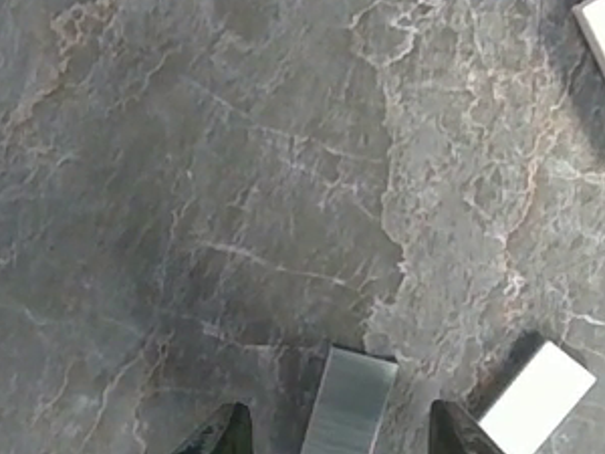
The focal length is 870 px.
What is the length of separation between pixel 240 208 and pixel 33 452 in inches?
2.31

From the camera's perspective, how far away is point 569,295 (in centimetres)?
15.5

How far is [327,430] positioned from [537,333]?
4.2cm

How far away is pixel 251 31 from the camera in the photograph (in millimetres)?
149

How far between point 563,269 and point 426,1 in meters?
0.052

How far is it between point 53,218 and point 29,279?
0.012 m

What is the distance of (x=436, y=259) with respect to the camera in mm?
154

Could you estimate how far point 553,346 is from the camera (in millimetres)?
151

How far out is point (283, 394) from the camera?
156 mm

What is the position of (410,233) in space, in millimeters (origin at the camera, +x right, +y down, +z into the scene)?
(19, 1, 154)

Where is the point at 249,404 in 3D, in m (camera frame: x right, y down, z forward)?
(-0.010, 0.032, 0.157)

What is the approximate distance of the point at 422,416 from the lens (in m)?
0.159

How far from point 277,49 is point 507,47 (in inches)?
1.53

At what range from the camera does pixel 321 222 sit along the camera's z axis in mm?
153

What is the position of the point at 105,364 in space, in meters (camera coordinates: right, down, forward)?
(-0.035, 0.025, 0.156)

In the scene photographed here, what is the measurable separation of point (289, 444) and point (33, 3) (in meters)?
0.087

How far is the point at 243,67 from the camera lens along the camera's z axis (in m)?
0.150

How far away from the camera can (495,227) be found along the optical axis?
0.505ft
